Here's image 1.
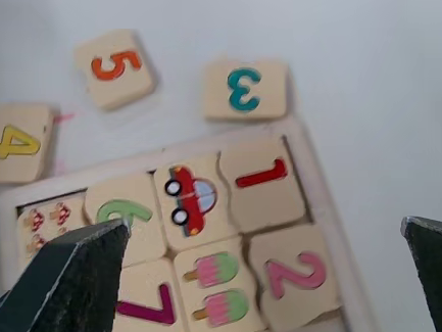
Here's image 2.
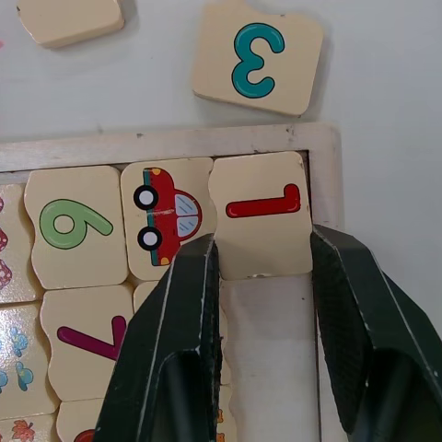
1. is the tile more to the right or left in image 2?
left
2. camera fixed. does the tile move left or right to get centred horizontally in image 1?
left
